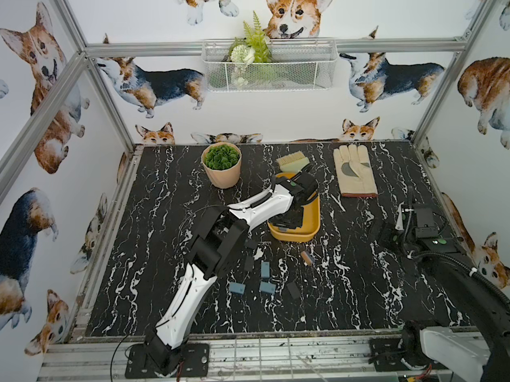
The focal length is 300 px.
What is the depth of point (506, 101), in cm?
83.6
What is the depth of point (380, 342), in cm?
77.6
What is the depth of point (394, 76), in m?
1.064
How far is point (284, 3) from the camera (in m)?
0.871
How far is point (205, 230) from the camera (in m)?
0.601
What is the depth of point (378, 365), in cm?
74.4
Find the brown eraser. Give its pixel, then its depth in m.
(305, 257), 0.923 m
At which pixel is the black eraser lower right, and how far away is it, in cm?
(292, 289), 86.4 cm
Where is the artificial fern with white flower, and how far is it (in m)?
(255, 47), 0.833 m
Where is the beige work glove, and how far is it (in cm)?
(353, 162), 116.0 cm
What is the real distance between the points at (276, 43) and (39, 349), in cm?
104.3
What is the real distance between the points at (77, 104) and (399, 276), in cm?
109.4
